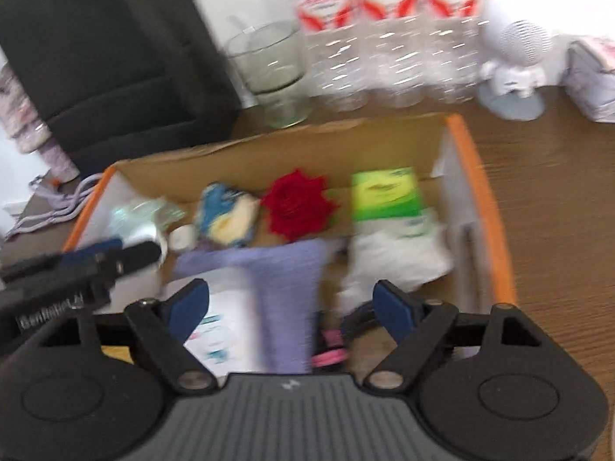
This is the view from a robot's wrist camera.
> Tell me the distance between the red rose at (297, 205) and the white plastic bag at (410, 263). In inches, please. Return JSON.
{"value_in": 3.9}
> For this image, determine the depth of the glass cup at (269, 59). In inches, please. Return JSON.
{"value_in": 11.9}
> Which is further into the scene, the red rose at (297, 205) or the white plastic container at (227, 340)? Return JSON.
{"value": "red rose"}
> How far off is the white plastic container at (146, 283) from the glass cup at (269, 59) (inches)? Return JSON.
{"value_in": 9.5}
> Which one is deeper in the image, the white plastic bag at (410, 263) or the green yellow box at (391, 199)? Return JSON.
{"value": "green yellow box"}
